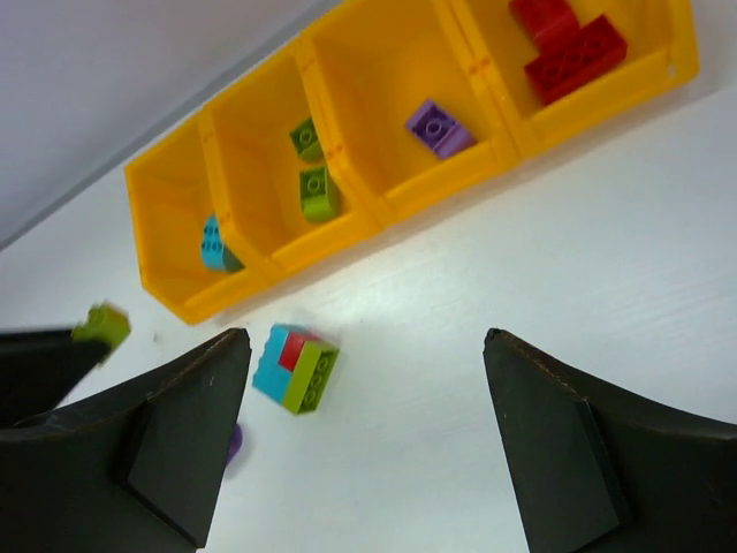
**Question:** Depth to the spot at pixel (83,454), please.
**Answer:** 6.5 centimetres

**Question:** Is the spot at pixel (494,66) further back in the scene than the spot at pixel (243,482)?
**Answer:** nope

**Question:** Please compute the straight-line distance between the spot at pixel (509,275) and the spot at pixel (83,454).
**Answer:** 33.0 centimetres

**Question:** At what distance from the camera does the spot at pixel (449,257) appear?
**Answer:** 38.0 centimetres

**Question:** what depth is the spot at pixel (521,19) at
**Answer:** 36.3 centimetres

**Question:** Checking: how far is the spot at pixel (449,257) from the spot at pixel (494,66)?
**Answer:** 14.9 centimetres

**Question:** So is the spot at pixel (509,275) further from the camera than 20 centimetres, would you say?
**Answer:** yep

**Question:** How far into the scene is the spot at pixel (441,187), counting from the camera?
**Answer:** 35.4 centimetres

